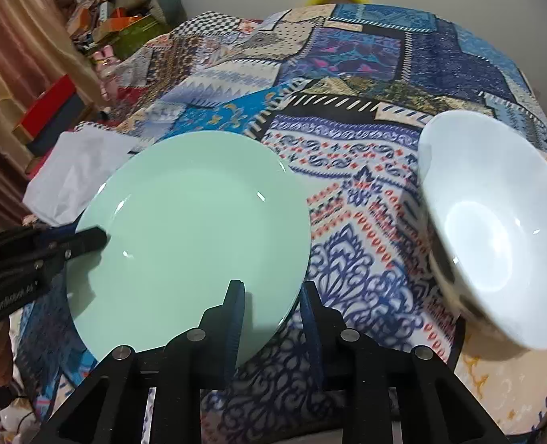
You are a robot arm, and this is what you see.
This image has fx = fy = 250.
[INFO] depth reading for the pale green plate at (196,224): 15.9 centimeters
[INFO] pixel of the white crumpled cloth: (72,172)
